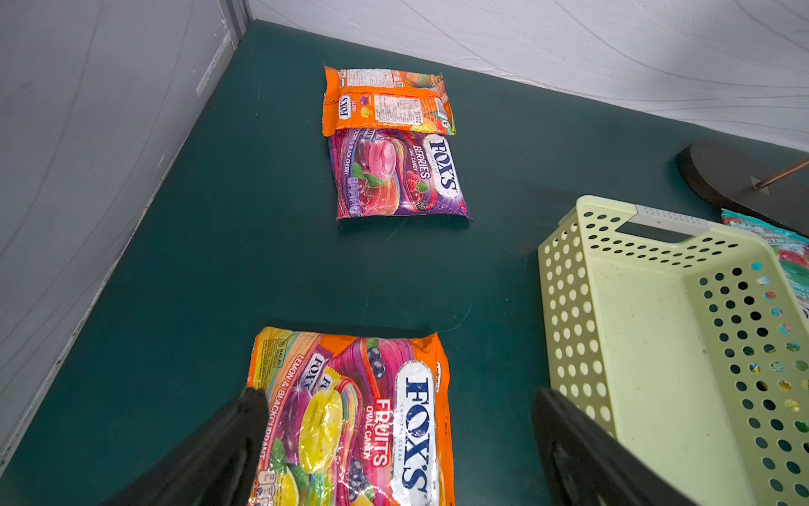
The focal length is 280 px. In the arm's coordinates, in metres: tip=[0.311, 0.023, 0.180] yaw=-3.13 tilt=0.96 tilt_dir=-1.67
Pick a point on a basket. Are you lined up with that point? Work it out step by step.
Basket: pixel (678, 345)
Going straight down, the gripper lands at: (371, 403)
Error right in the picture ≈ 0.328 m
Error up in the picture ≈ 0.051 m
Picture right, in the arm's axes = (cos(yaw), sin(yaw)) = (cos(-3.13), sin(-3.13)) = (-1.000, -0.012)
Picture up, in the arm's axes = (-sin(yaw), cos(yaw)) = (0.012, -1.000)
Move = error right × picture right + error up × picture up = 0.328 × (-1.000, -0.012) + 0.051 × (0.012, -1.000) = (-0.327, -0.055) m
New position = tip + move = (0.311, 0.023) + (-0.327, -0.055) = (-0.016, -0.032) m
Distance to move = √((-0.327)² + (-0.055)²) = 0.332 m
Lined up (within 0.02 m)? 0.332 ≥ 0.02, so no
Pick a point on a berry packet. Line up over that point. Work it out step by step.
Berry packet: pixel (392, 167)
Going straight down, the gripper lands at: (371, 403)
Error right in the picture ≈ 0.013 m
Error up in the picture ≈ 0.220 m
Picture right, in the arm's axes = (cos(yaw), sin(yaw)) = (cos(-3.13), sin(-3.13)) = (-1.000, -0.012)
Picture up, in the arm's axes = (-sin(yaw), cos(yaw)) = (0.012, -1.000)
Move = error right × picture right + error up × picture up = 0.013 × (-1.000, -0.012) + 0.220 × (0.012, -1.000) = (-0.010, -0.220) m
New position = tip + move = (0.311, 0.023) + (-0.010, -0.220) = (0.301, -0.197) m
Distance to move = √((-0.010)² + (-0.220)²) = 0.220 m
Already lined up (within 0.02 m)? 0.220 ≥ 0.02, so no
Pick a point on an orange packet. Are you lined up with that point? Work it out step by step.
Orange packet: pixel (372, 97)
Going straight down, the gripper lands at: (371, 403)
Error right in the picture ≈ -0.014 m
Error up in the picture ≈ 0.321 m
Picture right, in the arm's axes = (cos(yaw), sin(yaw)) = (cos(-3.13), sin(-3.13)) = (-1.000, -0.012)
Picture up, in the arm's axes = (-sin(yaw), cos(yaw)) = (0.012, -1.000)
Move = error right × picture right + error up × picture up = -0.014 × (-1.000, -0.012) + 0.321 × (0.012, -1.000) = (0.018, -0.321) m
New position = tip + move = (0.311, 0.023) + (0.018, -0.321) = (0.329, -0.298) m
Distance to move = √(0.018² + (-0.321)²) = 0.322 m
Lined up (within 0.02 m)? 0.322 ≥ 0.02, so no
